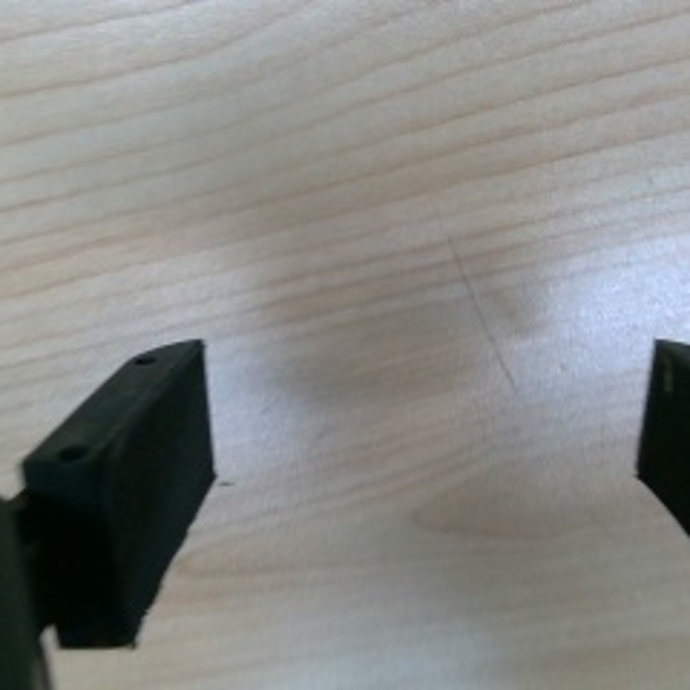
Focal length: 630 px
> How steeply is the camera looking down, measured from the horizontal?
72°
